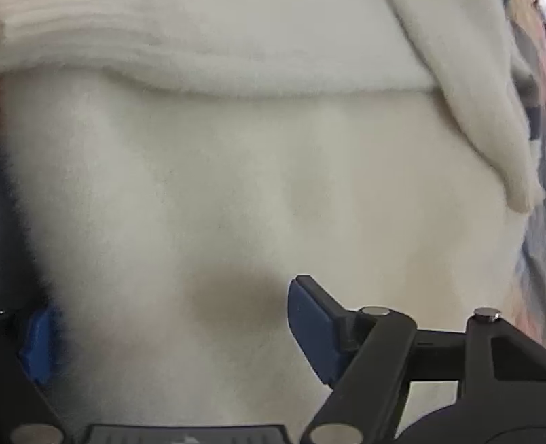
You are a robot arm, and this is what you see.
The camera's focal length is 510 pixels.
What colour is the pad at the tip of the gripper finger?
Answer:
Dark blue
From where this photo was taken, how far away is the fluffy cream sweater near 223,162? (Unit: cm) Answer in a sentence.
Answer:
The z-distance from the camera to the fluffy cream sweater near 223,162 is 16.5 cm.
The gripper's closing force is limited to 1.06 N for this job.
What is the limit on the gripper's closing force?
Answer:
The closing force is limited to 1.06 N.
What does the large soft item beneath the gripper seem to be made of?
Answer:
Fluffy fabric
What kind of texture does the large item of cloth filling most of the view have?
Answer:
Soft and fuzzy
